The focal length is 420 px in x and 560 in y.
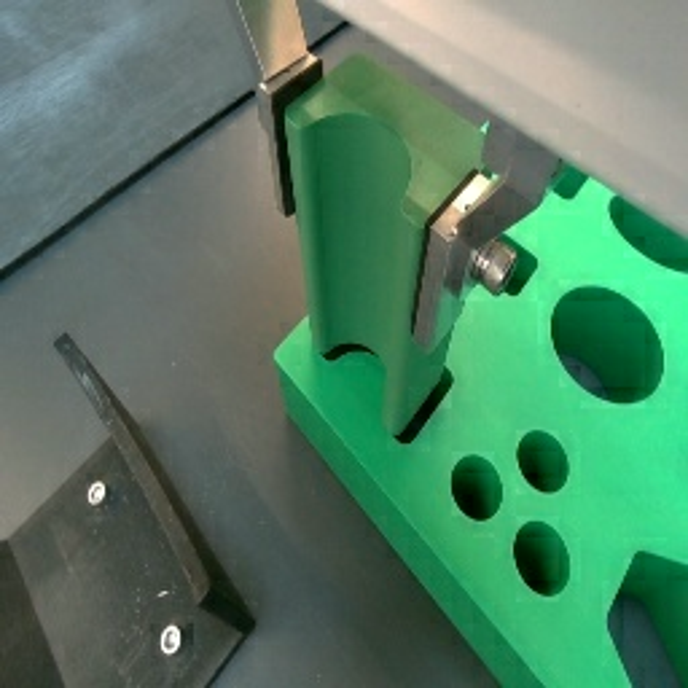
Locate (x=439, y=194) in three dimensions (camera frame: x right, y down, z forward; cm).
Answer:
(2.8, -3.1, 11.4)

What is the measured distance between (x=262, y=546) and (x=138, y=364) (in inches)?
4.89

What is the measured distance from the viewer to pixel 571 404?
193 mm

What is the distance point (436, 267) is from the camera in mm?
116

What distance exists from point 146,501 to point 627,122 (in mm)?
237

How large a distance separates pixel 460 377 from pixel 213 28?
0.327m

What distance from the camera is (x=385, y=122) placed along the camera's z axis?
12.8 cm

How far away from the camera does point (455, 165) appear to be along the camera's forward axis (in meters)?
0.118

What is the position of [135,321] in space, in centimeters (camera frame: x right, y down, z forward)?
(-13.7, -1.2, 28.5)

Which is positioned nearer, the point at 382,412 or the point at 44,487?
the point at 382,412

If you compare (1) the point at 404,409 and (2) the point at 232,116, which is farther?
(2) the point at 232,116

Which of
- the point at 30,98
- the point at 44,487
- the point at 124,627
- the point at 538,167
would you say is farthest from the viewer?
the point at 30,98

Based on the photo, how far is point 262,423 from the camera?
25.0 centimetres

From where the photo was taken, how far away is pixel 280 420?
25.0 cm

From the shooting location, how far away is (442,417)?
193 millimetres

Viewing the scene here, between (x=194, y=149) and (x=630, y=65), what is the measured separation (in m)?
0.355

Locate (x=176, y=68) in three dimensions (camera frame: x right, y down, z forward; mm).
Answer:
(-137, -177, 356)

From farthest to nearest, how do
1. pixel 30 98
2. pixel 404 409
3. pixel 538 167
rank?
1. pixel 30 98
2. pixel 404 409
3. pixel 538 167

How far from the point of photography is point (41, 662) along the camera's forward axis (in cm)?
19.2

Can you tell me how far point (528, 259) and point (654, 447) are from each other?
0.304 ft

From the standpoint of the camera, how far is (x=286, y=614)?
8.11 inches

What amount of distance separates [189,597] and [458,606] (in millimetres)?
128

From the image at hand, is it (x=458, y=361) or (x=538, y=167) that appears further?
(x=458, y=361)
